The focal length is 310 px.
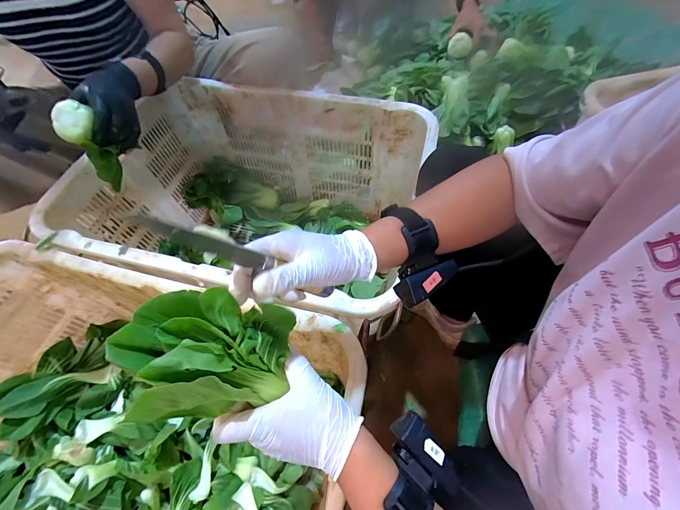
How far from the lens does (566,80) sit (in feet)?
2.714

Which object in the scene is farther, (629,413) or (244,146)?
(244,146)

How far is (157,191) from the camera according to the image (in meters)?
0.773

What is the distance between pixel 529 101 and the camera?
0.829 m

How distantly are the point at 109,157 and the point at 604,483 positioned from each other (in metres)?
0.697

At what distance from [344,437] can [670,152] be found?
305 millimetres

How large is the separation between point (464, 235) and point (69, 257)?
1.917 ft

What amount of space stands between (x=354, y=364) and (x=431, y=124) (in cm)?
46.4

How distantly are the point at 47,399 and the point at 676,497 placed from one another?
837mm

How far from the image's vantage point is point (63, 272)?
524mm

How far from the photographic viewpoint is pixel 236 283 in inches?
11.14

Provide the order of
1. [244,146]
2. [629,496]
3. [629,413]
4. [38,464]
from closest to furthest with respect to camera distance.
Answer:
[629,496]
[629,413]
[38,464]
[244,146]

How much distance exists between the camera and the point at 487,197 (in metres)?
0.332

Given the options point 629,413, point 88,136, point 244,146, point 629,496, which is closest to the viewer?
point 629,496

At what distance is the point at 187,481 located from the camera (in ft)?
1.933

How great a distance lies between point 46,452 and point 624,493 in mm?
810

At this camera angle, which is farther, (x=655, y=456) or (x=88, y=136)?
(x=88, y=136)

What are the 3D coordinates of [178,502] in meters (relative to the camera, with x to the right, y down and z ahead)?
(-0.300, 0.460, 0.577)

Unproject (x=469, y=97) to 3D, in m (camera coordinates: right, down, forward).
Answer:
(0.361, -0.441, 0.868)

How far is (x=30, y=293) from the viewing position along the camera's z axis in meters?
0.587

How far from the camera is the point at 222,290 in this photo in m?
0.249

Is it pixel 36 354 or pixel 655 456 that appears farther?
pixel 36 354

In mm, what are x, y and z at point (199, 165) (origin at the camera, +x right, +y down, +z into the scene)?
(-393, -250, 871)
